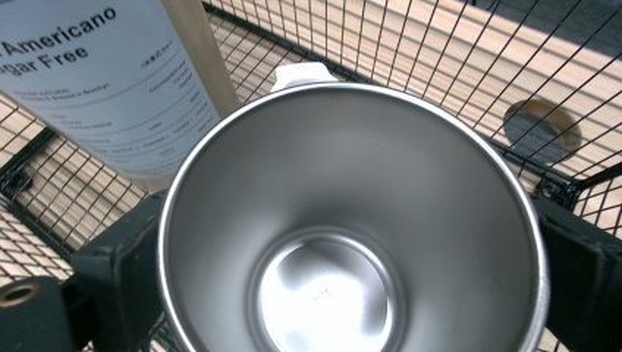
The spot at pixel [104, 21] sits 9.4 cm from the camera.
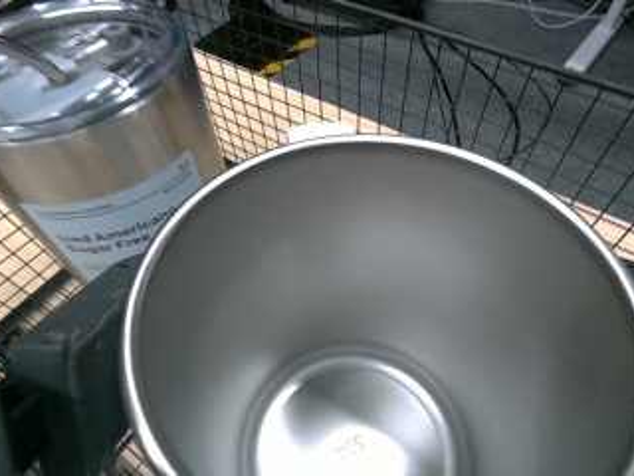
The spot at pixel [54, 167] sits 13.8 cm from the camera.
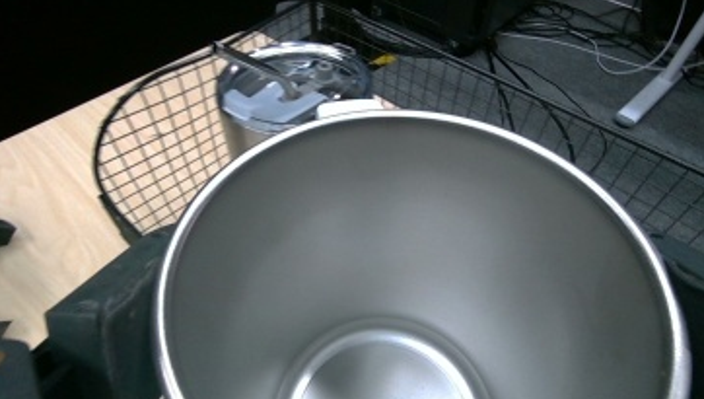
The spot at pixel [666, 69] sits 155.3 cm from the camera.
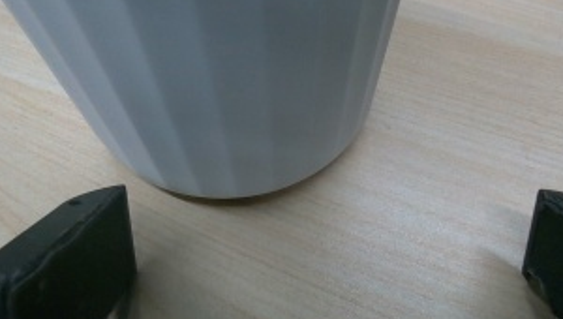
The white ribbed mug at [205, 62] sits 6.4 cm from the camera.
